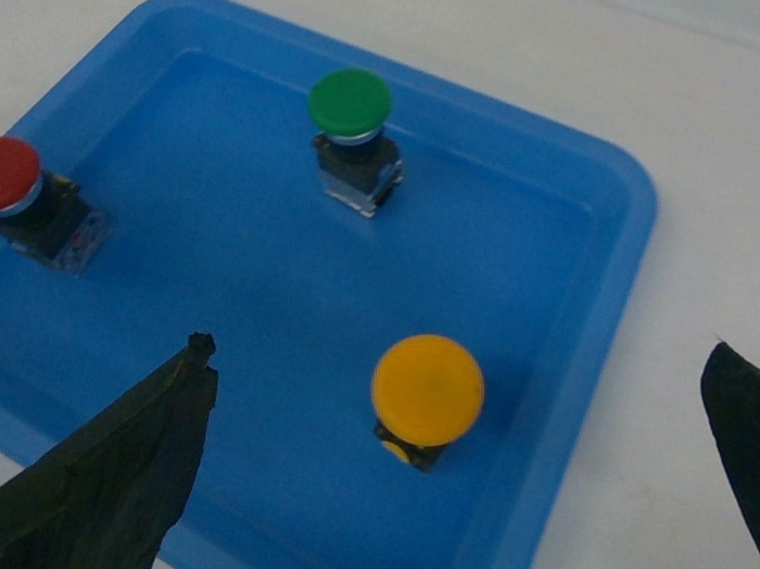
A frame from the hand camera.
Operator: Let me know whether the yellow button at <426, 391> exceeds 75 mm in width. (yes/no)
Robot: No
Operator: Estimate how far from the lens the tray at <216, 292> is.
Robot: Close to 32.0 cm.
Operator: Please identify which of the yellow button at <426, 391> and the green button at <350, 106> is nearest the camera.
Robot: Closer: the yellow button
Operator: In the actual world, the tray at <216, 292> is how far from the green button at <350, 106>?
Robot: The distance is about 12.4 cm.
